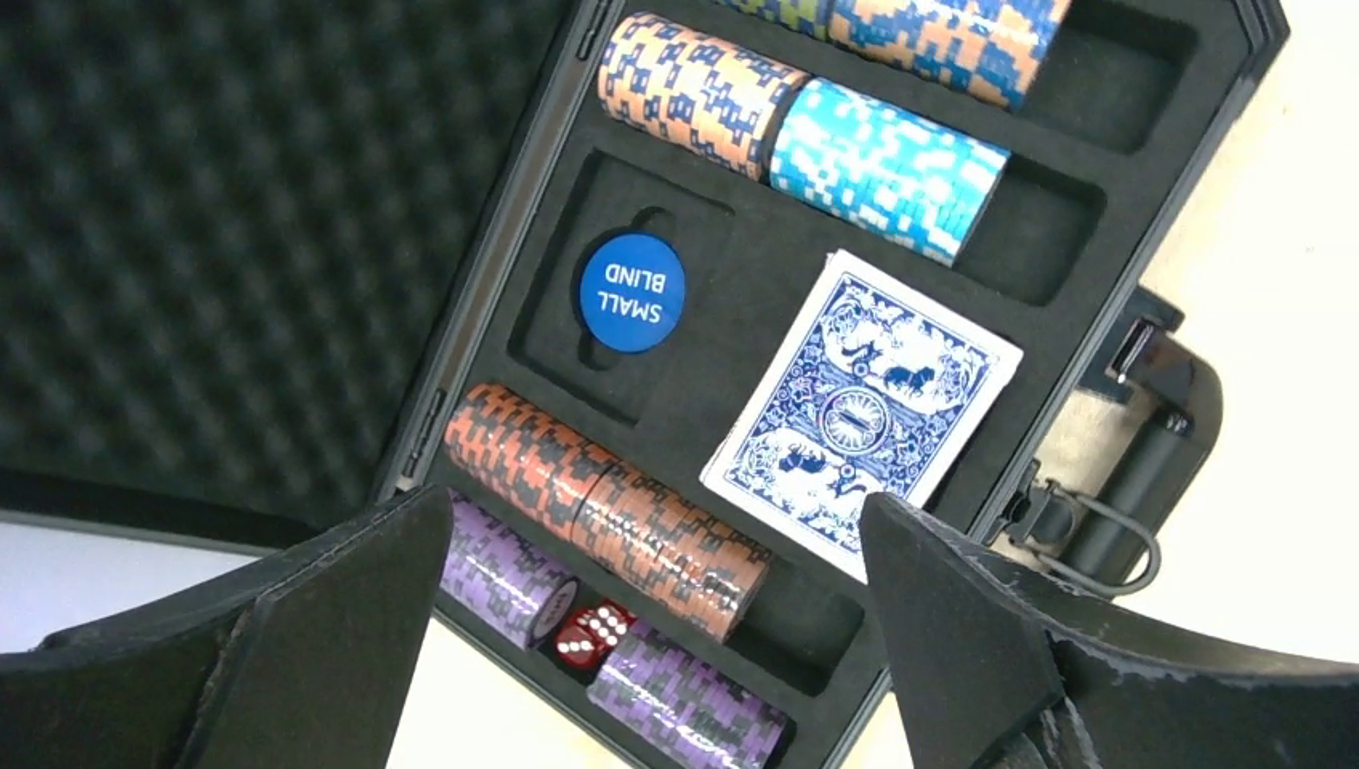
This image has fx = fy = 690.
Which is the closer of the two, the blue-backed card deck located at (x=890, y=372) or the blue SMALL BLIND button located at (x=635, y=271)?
blue-backed card deck
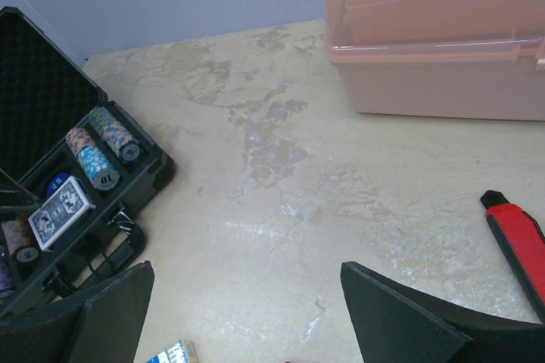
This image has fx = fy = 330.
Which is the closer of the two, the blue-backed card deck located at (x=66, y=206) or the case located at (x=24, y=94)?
blue-backed card deck
